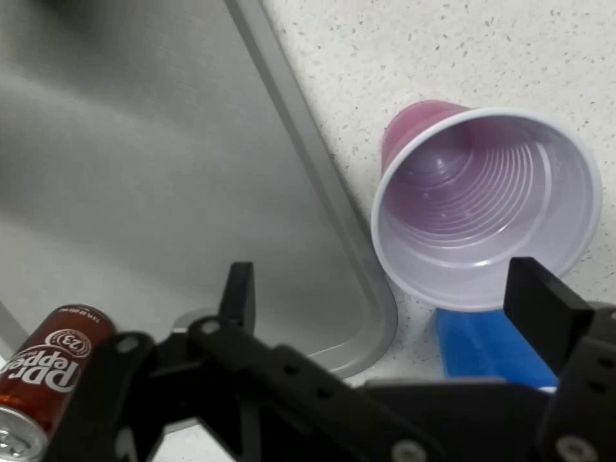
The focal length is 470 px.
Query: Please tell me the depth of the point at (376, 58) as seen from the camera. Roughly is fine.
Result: approx. 282 mm
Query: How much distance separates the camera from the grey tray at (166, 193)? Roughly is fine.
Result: approx. 320 mm
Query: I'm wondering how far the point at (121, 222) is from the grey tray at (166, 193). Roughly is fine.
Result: approx. 42 mm
